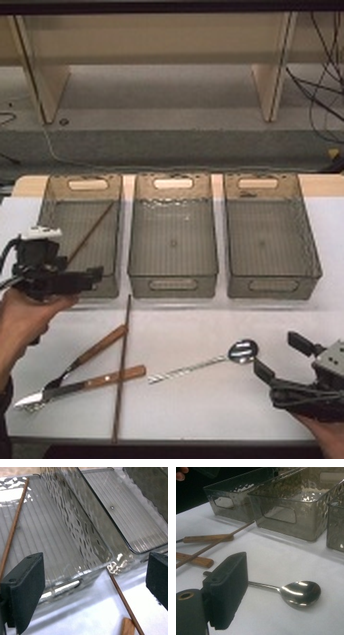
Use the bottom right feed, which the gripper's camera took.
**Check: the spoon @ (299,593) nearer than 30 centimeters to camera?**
yes

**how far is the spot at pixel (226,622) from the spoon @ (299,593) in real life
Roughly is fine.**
12 centimeters

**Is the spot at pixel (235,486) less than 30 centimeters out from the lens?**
no

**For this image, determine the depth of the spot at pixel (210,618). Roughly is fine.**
7 centimeters

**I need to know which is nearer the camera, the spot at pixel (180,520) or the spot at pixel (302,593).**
the spot at pixel (302,593)

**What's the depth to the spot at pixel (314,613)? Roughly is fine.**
16 centimeters

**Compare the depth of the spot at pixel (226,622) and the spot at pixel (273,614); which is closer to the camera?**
the spot at pixel (226,622)

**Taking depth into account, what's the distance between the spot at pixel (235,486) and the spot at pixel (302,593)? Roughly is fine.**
43 centimeters

